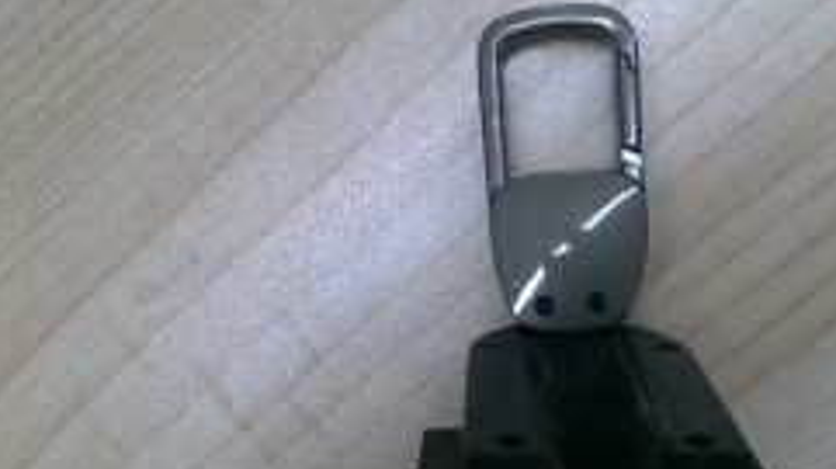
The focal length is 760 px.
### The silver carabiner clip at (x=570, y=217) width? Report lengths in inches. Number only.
0.8

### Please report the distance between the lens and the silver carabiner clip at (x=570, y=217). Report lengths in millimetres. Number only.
83

